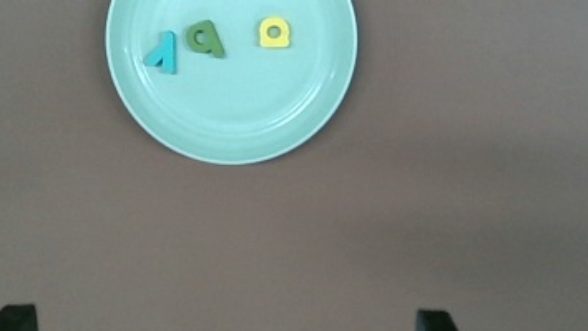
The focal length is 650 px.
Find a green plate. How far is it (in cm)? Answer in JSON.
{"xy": [231, 40], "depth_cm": 52.9}
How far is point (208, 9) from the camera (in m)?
0.52
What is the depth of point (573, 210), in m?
0.56
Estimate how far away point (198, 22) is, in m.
0.53
